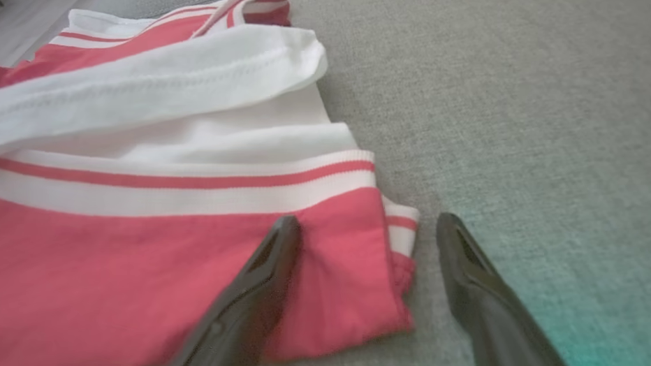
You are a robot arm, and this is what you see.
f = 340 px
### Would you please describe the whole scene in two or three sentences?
A red and white garment or cloth with striped, ribbed-looking bands lies loosely folded on a grey fabric surface. Two dark gripper fingers reach in from the bottom of the view, on either side of one edge of the cloth. There is a faint greenish tint on the surface at the lower right.

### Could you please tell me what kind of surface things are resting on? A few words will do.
A grey, woven fabric surface

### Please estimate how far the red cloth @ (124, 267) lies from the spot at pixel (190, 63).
7.7 centimetres

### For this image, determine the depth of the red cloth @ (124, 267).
10.0 centimetres

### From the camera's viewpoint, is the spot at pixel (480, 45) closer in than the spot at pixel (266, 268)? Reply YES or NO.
NO

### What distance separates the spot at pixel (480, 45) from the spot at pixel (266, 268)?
13.3 centimetres

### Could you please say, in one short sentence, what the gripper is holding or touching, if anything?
The gripper's open fingers are around the edge of the red and white cloth, and it doesn't appear to be gripped yet.

